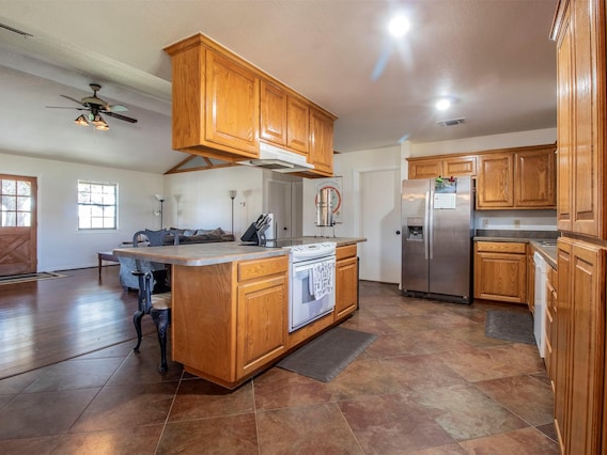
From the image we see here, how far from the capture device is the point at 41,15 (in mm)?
1872

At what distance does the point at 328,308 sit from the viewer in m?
3.09

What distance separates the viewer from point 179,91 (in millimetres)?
2224

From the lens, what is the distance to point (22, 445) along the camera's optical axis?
5.16 ft

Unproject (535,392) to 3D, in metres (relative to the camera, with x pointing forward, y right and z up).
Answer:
(1.97, 1.51, -1.07)

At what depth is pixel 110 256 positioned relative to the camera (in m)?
6.48

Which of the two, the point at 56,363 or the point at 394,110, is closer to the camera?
the point at 56,363

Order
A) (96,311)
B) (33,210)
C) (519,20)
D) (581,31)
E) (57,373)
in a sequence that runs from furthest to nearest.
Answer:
1. (33,210)
2. (96,311)
3. (57,373)
4. (519,20)
5. (581,31)

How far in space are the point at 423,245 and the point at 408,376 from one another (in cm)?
243

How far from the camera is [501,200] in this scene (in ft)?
13.7

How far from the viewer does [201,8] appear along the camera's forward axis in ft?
5.88

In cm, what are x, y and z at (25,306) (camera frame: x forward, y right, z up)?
(409, -354, -100)

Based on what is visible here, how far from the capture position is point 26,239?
21.9 ft

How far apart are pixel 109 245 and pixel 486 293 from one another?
8143mm

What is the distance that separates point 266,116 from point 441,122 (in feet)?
7.87

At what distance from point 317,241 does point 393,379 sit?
145 cm

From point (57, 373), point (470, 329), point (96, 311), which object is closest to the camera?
point (57, 373)

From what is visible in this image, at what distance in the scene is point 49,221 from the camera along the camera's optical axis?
696 cm

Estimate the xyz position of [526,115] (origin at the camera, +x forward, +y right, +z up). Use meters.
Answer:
(3.57, 2.63, 1.31)

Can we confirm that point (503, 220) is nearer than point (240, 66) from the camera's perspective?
No

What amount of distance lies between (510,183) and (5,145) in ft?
28.8

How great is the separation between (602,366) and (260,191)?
6.70 metres

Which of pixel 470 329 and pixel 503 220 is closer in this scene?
pixel 470 329
